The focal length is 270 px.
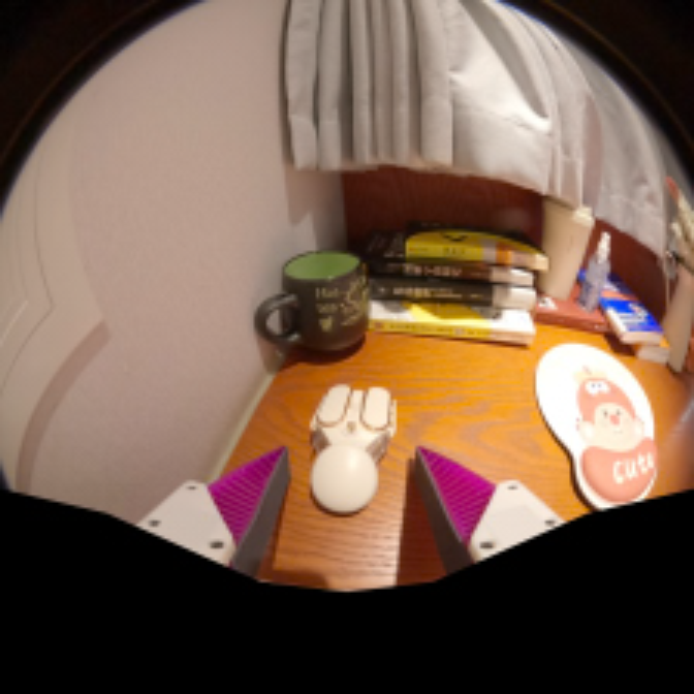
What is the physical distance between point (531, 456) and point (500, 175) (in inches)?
9.87

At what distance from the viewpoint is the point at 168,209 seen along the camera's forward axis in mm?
125

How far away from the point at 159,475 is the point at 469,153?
35.7 centimetres

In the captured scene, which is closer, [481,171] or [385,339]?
[481,171]

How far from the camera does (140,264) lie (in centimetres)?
11.6

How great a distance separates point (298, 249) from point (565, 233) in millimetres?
374

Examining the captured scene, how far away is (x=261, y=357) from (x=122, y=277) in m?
0.17

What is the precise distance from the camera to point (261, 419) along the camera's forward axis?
0.24 m

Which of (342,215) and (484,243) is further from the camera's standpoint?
(342,215)

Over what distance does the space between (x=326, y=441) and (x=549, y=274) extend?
1.293ft

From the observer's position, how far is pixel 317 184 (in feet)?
1.09

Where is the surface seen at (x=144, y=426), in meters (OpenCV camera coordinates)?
(-0.126, 0.050, 0.127)

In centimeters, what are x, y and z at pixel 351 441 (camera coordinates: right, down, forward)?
(0.3, 6.8, 18.4)

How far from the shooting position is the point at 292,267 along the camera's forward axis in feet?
0.86

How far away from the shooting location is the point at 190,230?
0.15m

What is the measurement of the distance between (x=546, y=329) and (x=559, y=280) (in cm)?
8.7

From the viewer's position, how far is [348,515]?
0.17 metres

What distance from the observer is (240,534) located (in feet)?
0.23

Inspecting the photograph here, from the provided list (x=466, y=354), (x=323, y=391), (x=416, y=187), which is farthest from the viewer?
(x=416, y=187)

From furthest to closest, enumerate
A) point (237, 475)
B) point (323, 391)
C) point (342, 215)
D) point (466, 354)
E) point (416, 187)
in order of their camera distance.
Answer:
point (342, 215), point (416, 187), point (466, 354), point (323, 391), point (237, 475)

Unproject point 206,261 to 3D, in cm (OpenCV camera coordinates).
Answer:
(-10.3, -6.1, 17.1)

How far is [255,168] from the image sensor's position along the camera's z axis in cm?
19.9
